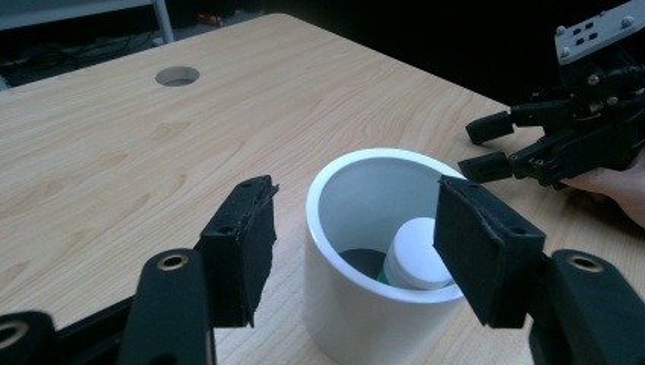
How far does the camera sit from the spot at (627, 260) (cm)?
32.7 centimeters
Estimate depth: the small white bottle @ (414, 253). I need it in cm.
17.8 centimeters
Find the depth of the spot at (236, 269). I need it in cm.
7.4 centimeters
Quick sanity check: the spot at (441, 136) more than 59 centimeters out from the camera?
no
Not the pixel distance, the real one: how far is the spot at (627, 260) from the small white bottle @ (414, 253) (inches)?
11.7 inches
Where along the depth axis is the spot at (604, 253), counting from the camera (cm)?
33.1 centimeters
